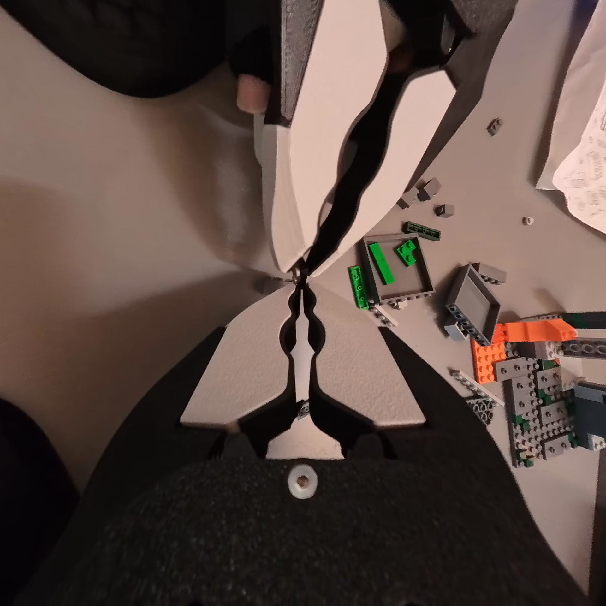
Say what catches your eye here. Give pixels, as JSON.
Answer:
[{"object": "paper sheet", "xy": [583, 157]}]

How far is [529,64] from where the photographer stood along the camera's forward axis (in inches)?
9.91

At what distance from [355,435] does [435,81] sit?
12.3 centimetres

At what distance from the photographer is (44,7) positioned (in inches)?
4.89

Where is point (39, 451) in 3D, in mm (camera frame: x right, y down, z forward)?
(-131, 73, 126)

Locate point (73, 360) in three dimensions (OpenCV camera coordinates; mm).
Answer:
(-124, 31, 137)

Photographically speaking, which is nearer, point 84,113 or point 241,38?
point 241,38

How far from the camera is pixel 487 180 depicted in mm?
230

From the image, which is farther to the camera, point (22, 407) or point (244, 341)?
point (22, 407)

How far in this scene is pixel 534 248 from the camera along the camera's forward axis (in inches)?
9.64

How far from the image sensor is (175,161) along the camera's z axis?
0.156 meters

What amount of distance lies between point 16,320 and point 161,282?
70 millimetres

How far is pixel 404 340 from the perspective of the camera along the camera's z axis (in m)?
0.199

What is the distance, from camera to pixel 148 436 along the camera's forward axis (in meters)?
0.061

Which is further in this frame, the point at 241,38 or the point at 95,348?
the point at 95,348

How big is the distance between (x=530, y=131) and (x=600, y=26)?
0.125 metres

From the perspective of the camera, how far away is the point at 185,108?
0.519ft

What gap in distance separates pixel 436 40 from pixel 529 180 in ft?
0.779
